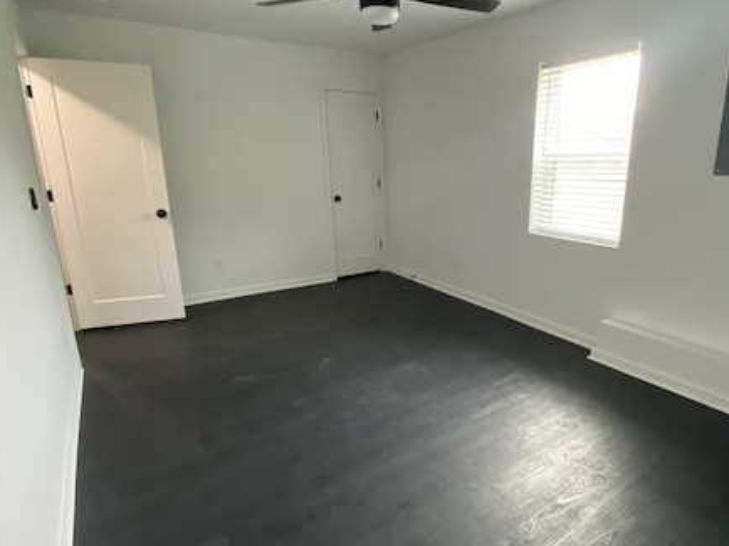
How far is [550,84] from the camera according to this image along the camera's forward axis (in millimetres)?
3342

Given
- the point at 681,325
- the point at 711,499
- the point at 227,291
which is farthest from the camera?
the point at 227,291

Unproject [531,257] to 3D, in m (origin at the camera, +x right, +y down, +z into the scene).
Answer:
(1.47, -0.13, 3.67)

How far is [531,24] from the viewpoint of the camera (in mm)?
3341

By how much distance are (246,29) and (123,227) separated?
2.07 m

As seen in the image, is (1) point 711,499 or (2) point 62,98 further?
(2) point 62,98

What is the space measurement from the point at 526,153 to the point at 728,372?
84.7 inches

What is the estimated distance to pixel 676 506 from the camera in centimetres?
172

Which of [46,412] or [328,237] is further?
[328,237]

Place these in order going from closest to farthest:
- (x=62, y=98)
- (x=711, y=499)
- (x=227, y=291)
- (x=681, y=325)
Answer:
(x=711, y=499) → (x=681, y=325) → (x=62, y=98) → (x=227, y=291)

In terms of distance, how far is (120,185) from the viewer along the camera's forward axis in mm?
4090

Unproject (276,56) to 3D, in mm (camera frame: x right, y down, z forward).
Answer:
(-845, -2197, 4673)

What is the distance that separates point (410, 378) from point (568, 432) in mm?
1062

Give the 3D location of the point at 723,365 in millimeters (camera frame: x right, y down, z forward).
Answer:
(2139, 548, 2357)

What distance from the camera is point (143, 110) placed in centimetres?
400

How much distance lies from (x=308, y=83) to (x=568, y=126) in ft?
9.30

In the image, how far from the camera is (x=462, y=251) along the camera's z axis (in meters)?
4.46

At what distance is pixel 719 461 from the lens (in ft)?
6.40

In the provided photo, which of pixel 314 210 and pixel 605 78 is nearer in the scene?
pixel 605 78

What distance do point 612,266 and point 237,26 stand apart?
3750mm

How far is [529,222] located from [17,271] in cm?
329

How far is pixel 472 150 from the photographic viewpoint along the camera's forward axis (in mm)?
4099

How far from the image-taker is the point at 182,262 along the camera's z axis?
4704 mm
